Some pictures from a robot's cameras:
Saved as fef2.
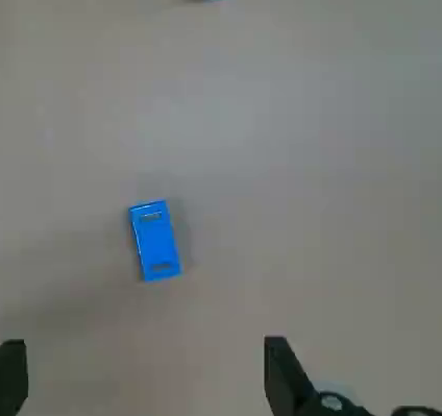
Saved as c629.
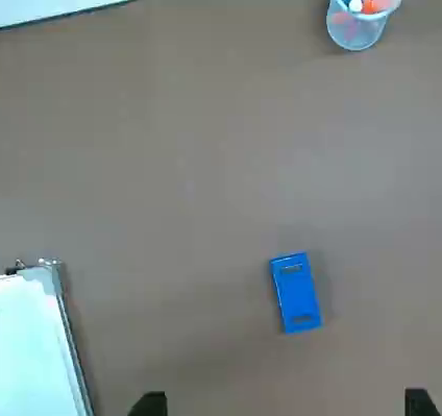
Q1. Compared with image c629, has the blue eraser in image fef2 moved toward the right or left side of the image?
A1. left

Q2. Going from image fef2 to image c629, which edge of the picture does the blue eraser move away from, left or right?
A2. left

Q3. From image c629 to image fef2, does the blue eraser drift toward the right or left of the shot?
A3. left

